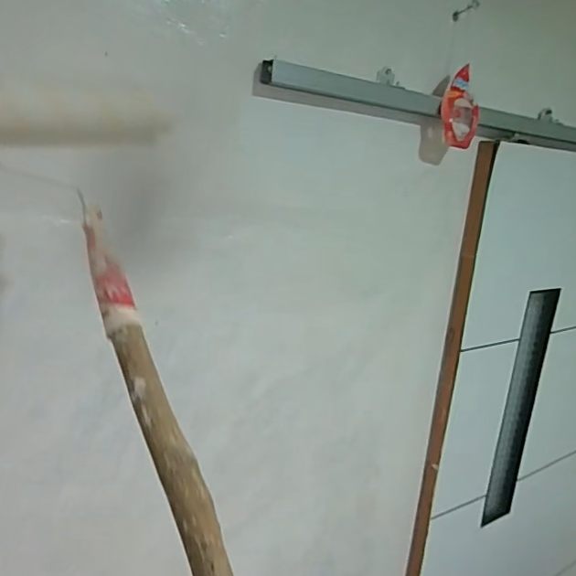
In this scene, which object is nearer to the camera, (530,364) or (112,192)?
(112,192)

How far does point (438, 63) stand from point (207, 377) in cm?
66.2

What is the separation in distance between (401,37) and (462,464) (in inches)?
40.48

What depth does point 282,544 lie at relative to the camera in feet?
3.147

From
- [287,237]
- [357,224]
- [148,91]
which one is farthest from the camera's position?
[357,224]

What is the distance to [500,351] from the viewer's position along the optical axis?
1.211 metres

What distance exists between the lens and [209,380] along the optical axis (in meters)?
0.761

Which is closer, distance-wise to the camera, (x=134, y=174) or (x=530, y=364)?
(x=134, y=174)

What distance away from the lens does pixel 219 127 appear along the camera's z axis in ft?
2.223

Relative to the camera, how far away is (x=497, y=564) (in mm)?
1683

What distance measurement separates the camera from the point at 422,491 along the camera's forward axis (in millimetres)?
1168

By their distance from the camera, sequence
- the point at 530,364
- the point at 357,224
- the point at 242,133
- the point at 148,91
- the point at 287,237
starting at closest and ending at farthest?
1. the point at 148,91
2. the point at 242,133
3. the point at 287,237
4. the point at 357,224
5. the point at 530,364

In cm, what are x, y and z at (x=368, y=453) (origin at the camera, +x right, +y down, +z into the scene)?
(16.1, 33.2, 103.0)

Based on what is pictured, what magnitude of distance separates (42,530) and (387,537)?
77.9cm

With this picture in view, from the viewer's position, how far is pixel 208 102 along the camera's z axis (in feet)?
2.173

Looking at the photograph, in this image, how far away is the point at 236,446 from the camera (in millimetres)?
837

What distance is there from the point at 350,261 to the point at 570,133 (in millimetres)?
812

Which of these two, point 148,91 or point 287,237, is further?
point 287,237

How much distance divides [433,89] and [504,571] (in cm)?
156.7

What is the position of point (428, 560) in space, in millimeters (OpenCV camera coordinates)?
(491, 955, 1789)

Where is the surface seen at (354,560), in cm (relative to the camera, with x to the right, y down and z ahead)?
(14.6, 59.9, 112.6)

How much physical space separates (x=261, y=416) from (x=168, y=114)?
49.4 cm

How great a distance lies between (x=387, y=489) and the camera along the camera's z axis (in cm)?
110.4
